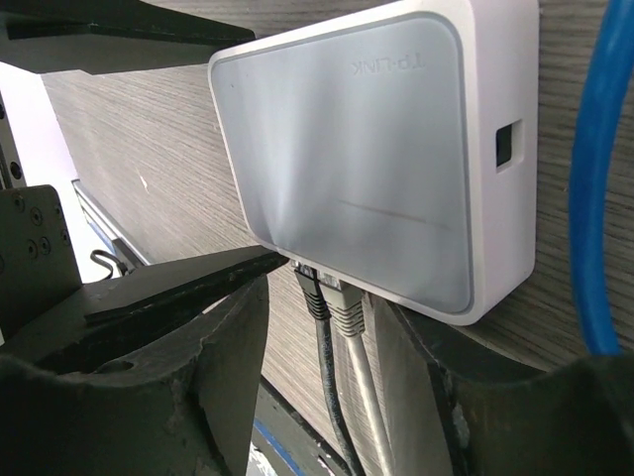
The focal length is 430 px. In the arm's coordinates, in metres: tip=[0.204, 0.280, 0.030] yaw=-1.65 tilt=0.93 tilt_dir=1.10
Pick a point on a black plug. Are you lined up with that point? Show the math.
Black plug: pixel (307, 283)
Spot straight below the gripper: (318, 287)
Gap right in the picture: about -0.010 m
Gap up in the picture: about -0.005 m
Picture right, in the arm's axes = (cos(yaw), sin(yaw)) = (cos(-1.65), sin(-1.65)) = (-0.079, -0.997)
Picture up, in the arm's axes = (-sin(yaw), cos(yaw)) = (0.997, -0.079)
Move = gap right * picture right + gap up * picture up = -0.010 * (-0.079, -0.997) + (-0.005) * (0.997, -0.079) = (-0.004, 0.010) m
Target = tip + move = (0.204, 0.280) + (-0.004, 0.010) = (0.200, 0.290) m
Distance to move = sqrt((-0.004)^2 + 0.010^2) = 0.011 m
Lined up (within 0.02 m)? 0.011 < 0.02, so yes
